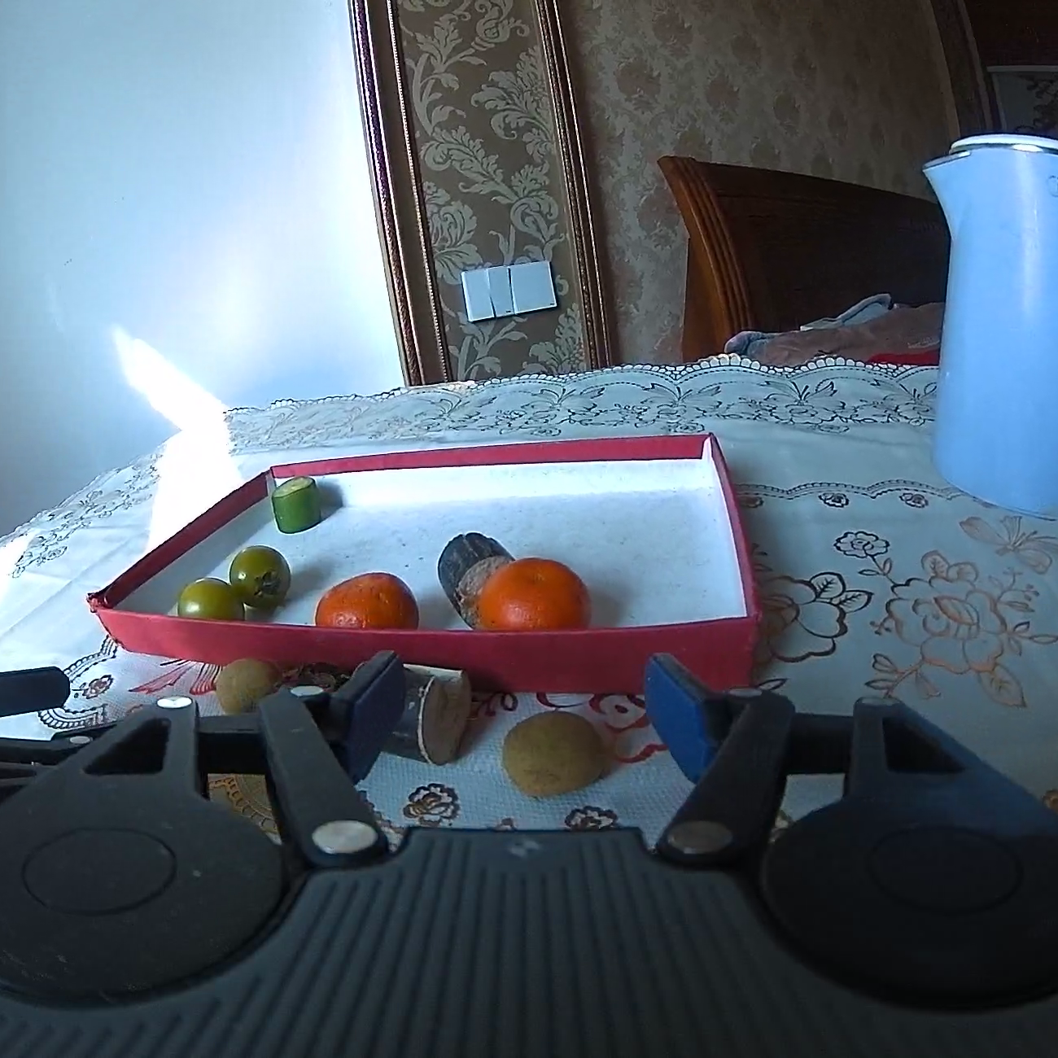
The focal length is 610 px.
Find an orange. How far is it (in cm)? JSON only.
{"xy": [529, 592], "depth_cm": 22.6}
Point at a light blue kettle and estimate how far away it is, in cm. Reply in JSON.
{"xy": [1030, 449], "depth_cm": 26.4}
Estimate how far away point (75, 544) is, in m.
0.433
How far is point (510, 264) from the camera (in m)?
1.004
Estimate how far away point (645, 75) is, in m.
1.051
